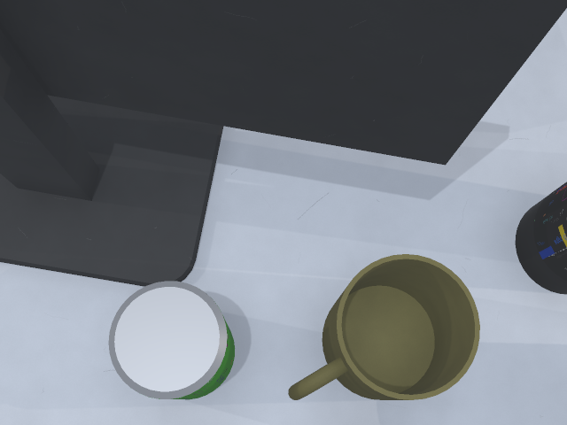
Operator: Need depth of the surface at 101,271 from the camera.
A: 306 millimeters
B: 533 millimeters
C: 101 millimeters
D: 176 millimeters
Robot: B
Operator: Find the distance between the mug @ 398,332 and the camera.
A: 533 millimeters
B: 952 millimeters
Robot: A
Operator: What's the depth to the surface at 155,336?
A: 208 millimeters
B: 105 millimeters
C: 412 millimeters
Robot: C
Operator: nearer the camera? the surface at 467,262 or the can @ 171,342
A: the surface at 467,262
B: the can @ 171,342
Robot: B
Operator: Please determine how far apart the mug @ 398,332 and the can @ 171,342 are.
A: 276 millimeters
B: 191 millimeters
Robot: B
